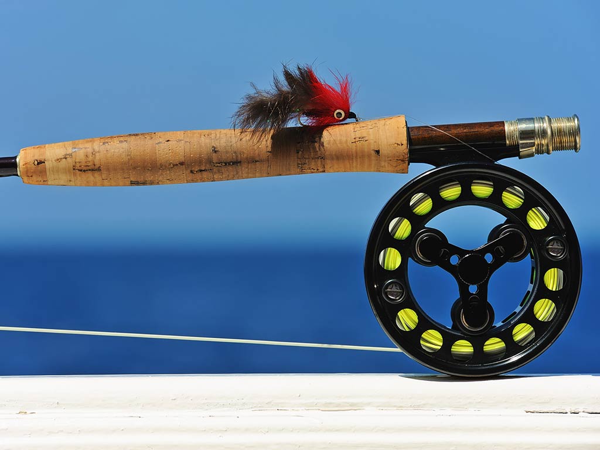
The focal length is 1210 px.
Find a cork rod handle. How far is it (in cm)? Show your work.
Position in the image: (219, 154)
Edge pixels: (21, 167), (405, 146)
Span in the image = sqrt((405 - 21)^2 + (167 - 146)^2) = 385 px
Physical span ≈ 18.0 cm
Depth = focal length * physical span / span in the image = 1210 * 18.0 / 385 = 56.6 cm
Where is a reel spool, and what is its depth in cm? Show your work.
Position in the image: (474, 270)
Edge pixels: (367, 251), (579, 289)
Span in the image = sqrt((579 - 367)^2 + (289 - 251)^2) = 215 px
Physical span ≈ 9.9 cm
Depth = focal length * physical span / span in the image = 1210 * 9.9 / 215 = 55.7 cm
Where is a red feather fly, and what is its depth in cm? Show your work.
Position in the image: (296, 102)
Edge pixels: (233, 116), (351, 93)
Span in the image = sqrt((351 - 233)^2 + (116 - 93)^2) = 120 px
Physical span ≈ 5.6 cm
Depth = focal length * physical span / span in the image = 1210 * 5.6 / 120 = 56.5 cm
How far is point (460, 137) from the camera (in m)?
0.553
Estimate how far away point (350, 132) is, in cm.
56.7
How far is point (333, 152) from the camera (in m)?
0.565
